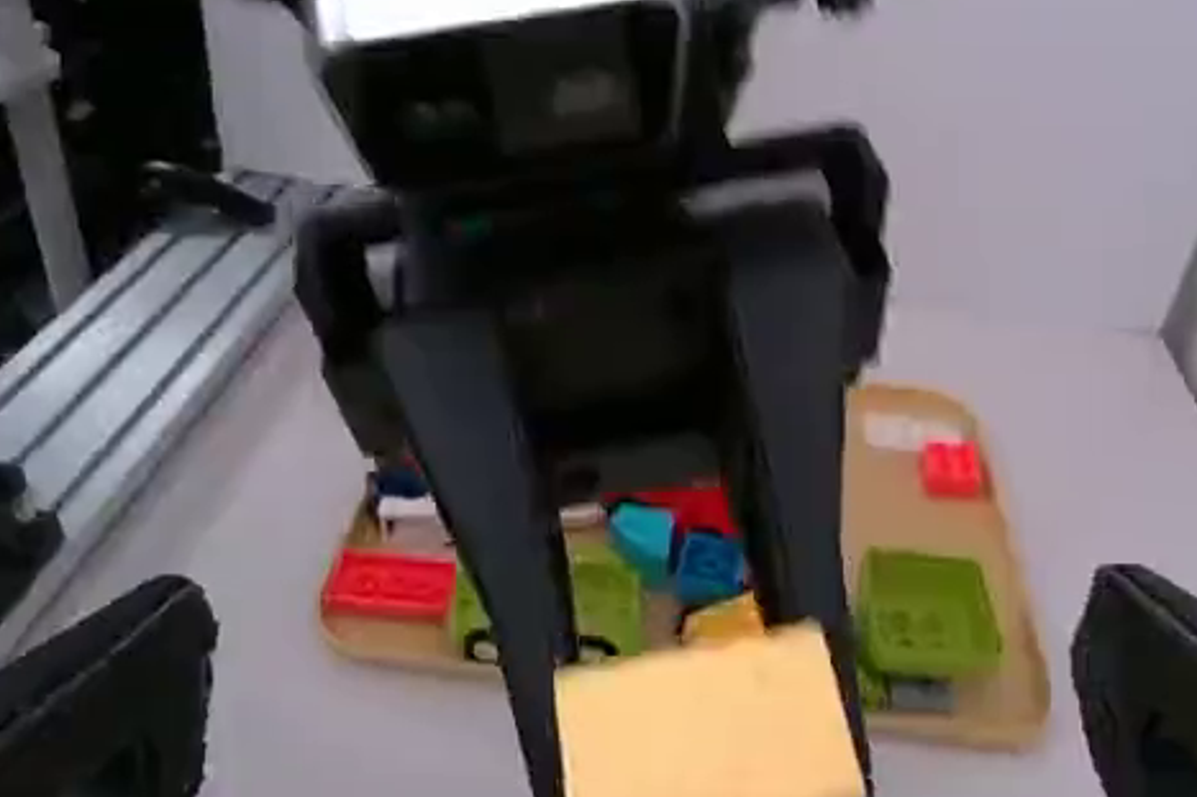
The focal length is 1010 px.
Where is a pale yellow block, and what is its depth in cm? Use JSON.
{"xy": [718, 744], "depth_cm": 11.2}
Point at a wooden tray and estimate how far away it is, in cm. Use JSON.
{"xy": [1003, 708], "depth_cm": 50.5}
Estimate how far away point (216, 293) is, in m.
0.70
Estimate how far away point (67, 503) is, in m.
0.53
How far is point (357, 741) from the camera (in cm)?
46.5
